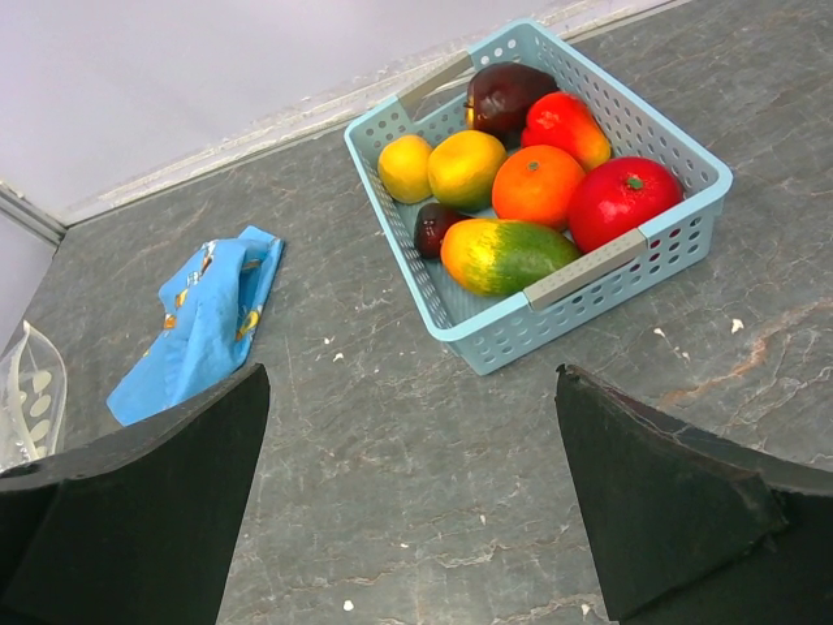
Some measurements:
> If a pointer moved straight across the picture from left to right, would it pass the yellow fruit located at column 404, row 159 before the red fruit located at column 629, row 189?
yes
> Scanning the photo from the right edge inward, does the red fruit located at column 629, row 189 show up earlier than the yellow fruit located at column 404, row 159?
yes
